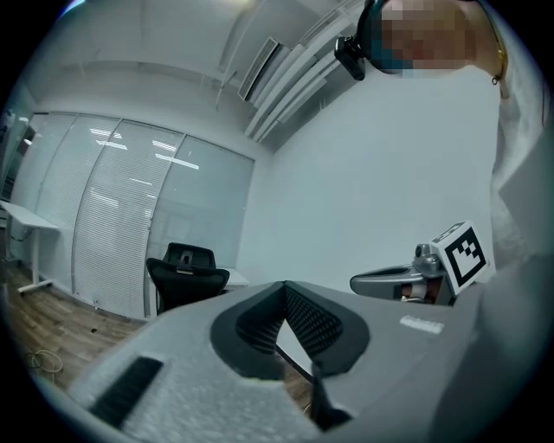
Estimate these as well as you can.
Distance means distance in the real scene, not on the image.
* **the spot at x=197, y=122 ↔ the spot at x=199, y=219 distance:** 1.38 m
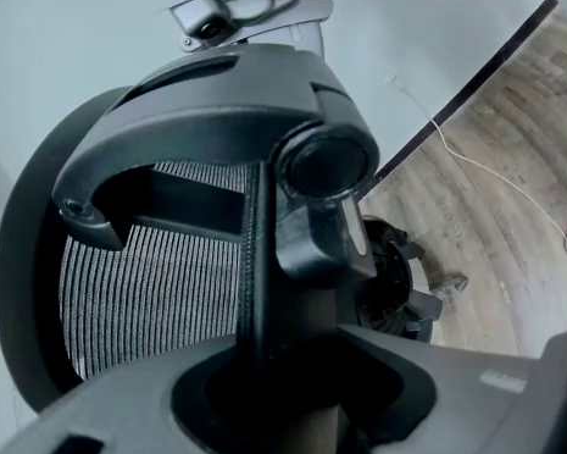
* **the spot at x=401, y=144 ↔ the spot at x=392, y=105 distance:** 0.24 m
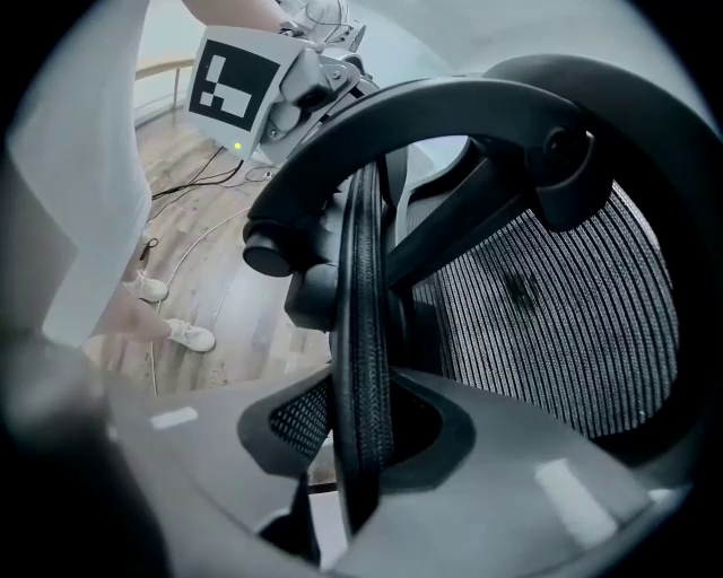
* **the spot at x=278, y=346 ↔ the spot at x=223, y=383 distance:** 0.32 m
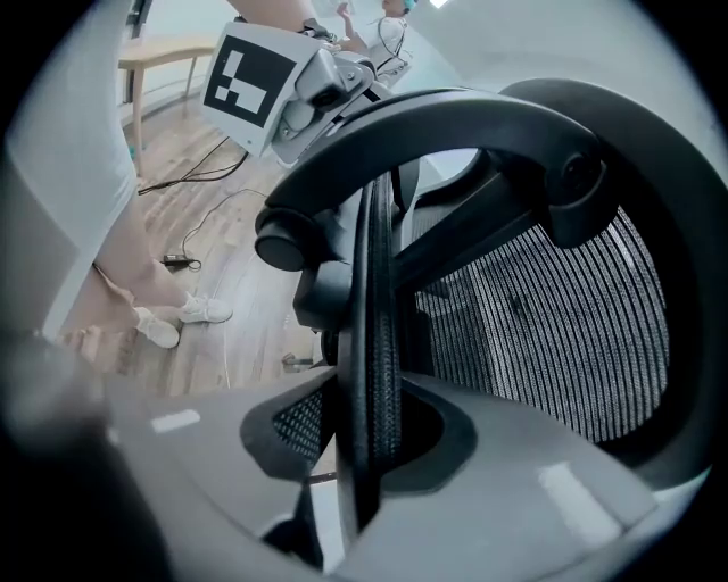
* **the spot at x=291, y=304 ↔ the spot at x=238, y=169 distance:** 1.07 m
